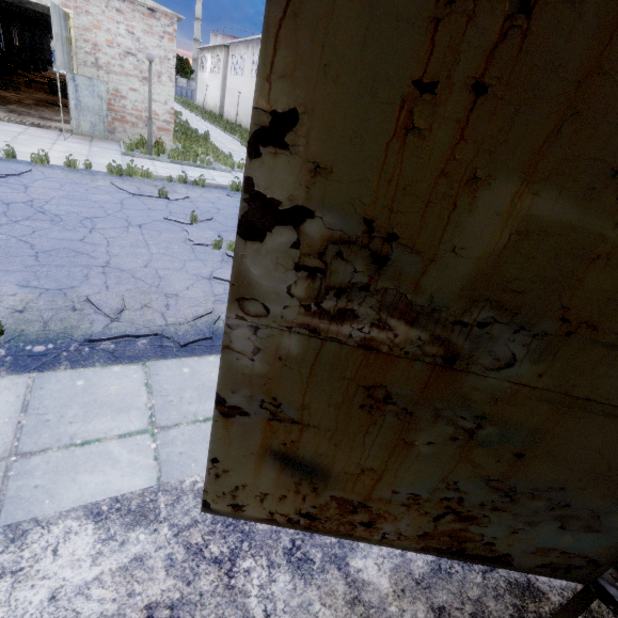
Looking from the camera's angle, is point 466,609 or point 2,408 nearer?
point 466,609

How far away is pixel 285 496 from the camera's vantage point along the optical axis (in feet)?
7.02

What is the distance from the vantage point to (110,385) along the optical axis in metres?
3.55

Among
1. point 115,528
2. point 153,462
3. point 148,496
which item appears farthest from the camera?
point 153,462

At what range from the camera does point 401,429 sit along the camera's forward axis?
5.90 ft

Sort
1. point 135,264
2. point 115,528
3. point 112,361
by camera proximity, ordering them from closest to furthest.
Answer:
point 115,528
point 112,361
point 135,264

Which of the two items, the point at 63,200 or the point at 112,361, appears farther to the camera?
the point at 63,200

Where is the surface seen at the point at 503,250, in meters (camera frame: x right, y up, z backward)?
(0.76, 0.23, -1.31)

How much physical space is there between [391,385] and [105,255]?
587 centimetres

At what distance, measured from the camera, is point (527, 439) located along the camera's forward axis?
177cm

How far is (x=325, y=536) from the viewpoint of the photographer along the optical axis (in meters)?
2.54

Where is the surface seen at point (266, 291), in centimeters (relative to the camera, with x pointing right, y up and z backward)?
(-18, 7, -148)

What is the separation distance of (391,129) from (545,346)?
116 cm

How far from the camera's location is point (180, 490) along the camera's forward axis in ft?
9.07

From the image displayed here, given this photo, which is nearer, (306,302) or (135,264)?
(306,302)

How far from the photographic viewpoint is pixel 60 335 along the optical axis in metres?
4.02

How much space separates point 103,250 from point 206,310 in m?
2.56

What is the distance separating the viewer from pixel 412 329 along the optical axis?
1508mm

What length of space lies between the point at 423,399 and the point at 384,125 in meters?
1.25

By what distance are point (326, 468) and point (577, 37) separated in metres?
2.12

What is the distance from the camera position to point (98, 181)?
9.38 meters

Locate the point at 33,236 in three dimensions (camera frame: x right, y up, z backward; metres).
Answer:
(-4.64, 1.23, -5.92)

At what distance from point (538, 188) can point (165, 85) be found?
17.7 m
